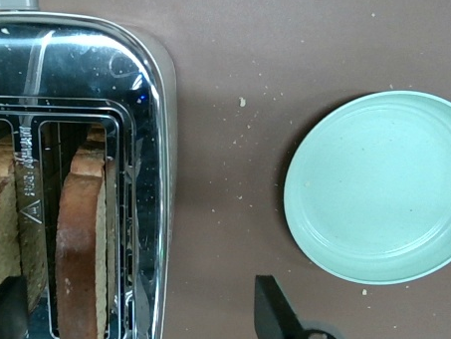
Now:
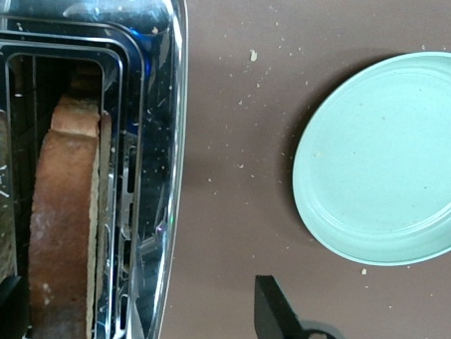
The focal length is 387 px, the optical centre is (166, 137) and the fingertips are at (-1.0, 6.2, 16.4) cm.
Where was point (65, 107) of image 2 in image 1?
[80, 156]
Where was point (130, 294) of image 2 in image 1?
[134, 298]
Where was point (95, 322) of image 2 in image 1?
[108, 322]
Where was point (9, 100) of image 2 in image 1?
[41, 153]
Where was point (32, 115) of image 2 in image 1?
[58, 162]
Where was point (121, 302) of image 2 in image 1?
[128, 306]
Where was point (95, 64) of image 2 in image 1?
[100, 125]
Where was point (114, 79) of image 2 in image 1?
[113, 135]
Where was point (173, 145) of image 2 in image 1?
[159, 180]
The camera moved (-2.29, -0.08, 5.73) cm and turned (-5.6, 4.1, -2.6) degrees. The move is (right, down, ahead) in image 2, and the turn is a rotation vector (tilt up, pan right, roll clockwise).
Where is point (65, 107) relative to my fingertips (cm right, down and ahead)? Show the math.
Same point in image 1: (80, 156)
Lens distortion: small
Corrected for the turn = (80, 156) rotated by (5.6, -4.1, 2.6) degrees = (50, 114)
Shift in x = 50 - 65 = -15 px
Pixels from centre = 50 - 166 = -116 px
Depth = (focal length × move right - pixels from centre × move ahead) / shift = (387 × (-2.29) - (-116) × 5.73) / (-15) = (-886.23 - (-664.68)) / (-15) = -221.55 / (-15) = 14.8 cm
Right of the camera = (x - centre x) × depth / focal length = (65 - 166) × 14.8 / 387 = -3.9 cm
Down from the camera = (y - centre y) × depth / focal length = (107 - 137) × 14.8 / 387 = -1.1 cm
From the fingertips = (right, down, depth) - fingertips = (-3.9, -1.1, 14.8) - (-1.0, 6.2, 16.4) = (-2.9, -7.3, -1.6) cm
Would closing now pinch that exact spot? no
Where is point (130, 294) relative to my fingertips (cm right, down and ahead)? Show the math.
Same point in image 1: (134, 298)
Lens distortion: small
Corrected for the turn = (134, 298) rotated by (5.6, -4.1, 2.6) degrees = (101, 254)
Shift in y = 254 - 294 = -40 px
Pixels from centre = 254 - 137 = 117 px
Depth = (focal length × move down - pixels from centre × move ahead) / shift = (387 × (-0.08) - 117 × 5.73) / (-40) = (-30.96 - 670.41) / (-40) = -701.37 / (-40) = 17.5 cm
Right of the camera = (x - centre x) × depth / focal length = (130 - 166) × 17.5 / 387 = -1.6 cm
Down from the camera = (y - centre y) × depth / focal length = (294 - 137) × 17.5 / 387 = 7.1 cm
From the fingertips = (right, down, depth) - fingertips = (-1.6, 7.1, 17.5) - (-1.0, 6.2, 16.4) = (-0.6, 0.9, 1.1) cm
Would closing now pinch that exact spot? maybe
